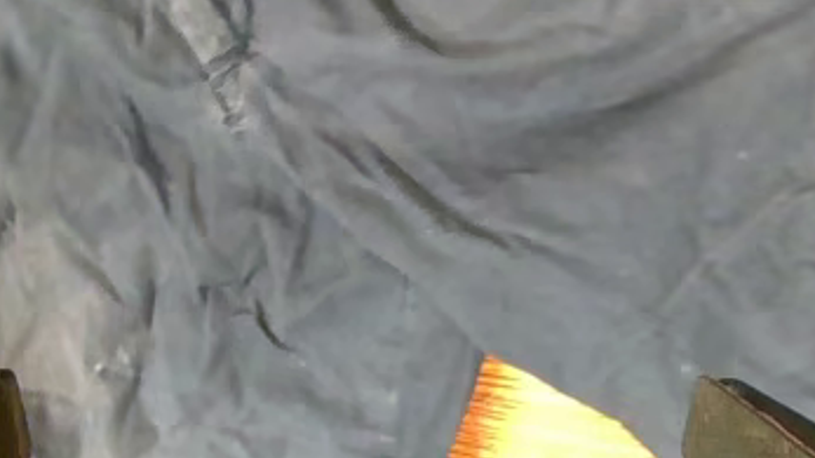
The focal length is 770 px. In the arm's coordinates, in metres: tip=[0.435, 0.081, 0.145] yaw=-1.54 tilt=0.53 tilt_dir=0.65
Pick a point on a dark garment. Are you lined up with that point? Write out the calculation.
Dark garment: pixel (367, 48)
Where the gripper would land: (534, 240)
Error right in the image ≈ -0.056 m
Error up in the image ≈ 0.062 m
Image right, in the arm's axes = (cos(yaw), sin(yaw)) = (cos(-1.54), sin(-1.54)) = (0.031, -1.000)
Image up, in the arm's axes = (-sin(yaw), cos(yaw)) = (1.000, 0.031)
Move = error right × image right + error up × image up = -0.056 × (0.031, -1.000) + 0.062 × (1.000, 0.031) = (0.060, 0.058) m
New position = tip + move = (0.435, 0.081) + (0.060, 0.058) = (0.495, 0.139) m
Distance to move = √(0.060² + 0.058²) = 0.083 m
Lined up (within 0.02 m)? 0.083 ≥ 0.02, so no
